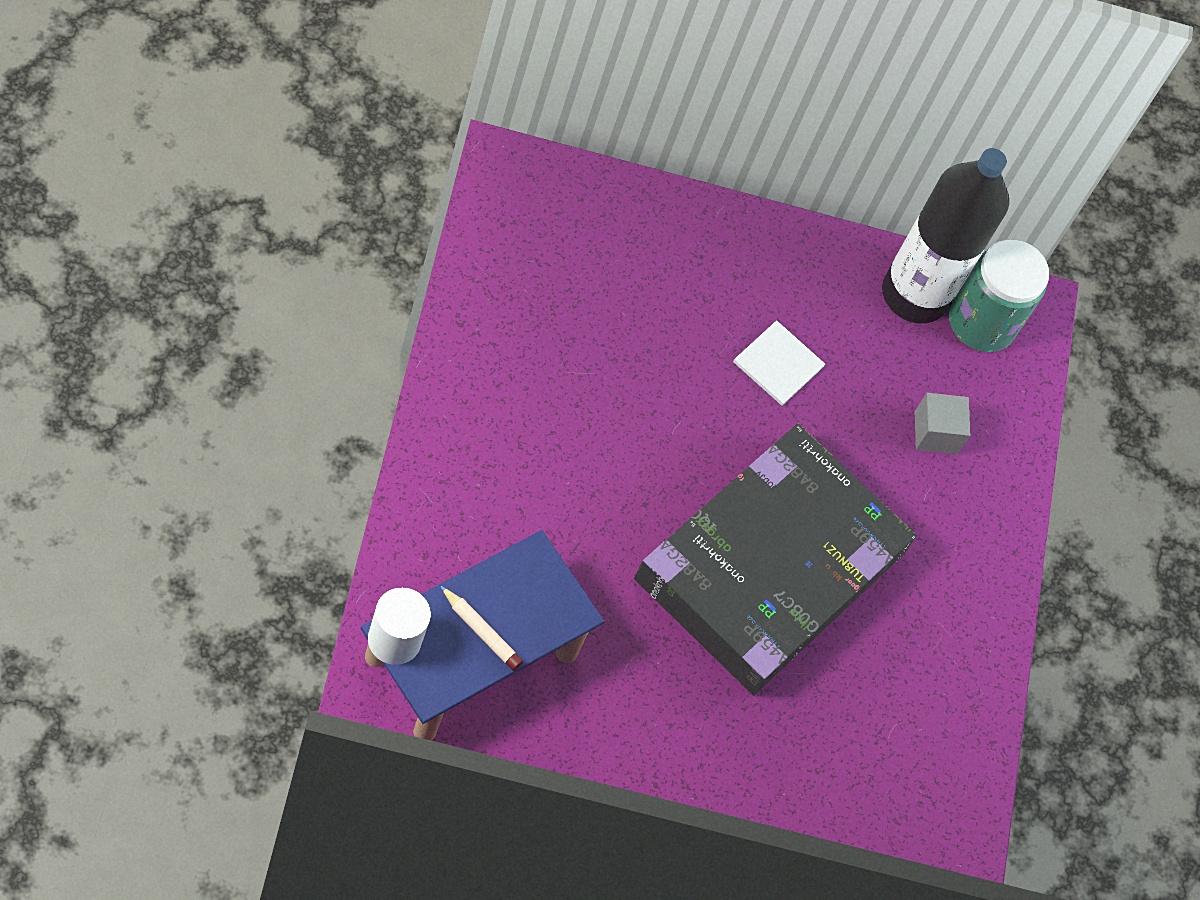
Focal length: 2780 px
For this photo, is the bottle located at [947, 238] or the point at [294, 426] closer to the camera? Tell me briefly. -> Going with the bottle located at [947, 238].
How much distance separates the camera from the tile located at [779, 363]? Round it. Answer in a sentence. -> Its depth is about 3.4 m.
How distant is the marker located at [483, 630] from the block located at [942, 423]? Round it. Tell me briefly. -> About 0.6 m, straight-line.
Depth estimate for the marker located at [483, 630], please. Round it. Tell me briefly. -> Roughly 3.0 m.
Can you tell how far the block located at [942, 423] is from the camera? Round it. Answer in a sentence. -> I'd say 3.3 m.
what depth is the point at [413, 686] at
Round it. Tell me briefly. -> Looks like 3.0 m.
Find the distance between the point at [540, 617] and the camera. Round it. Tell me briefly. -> Depth: 3.1 m.
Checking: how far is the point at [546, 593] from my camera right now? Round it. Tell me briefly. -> Roughly 3.1 m from the viewpoint.
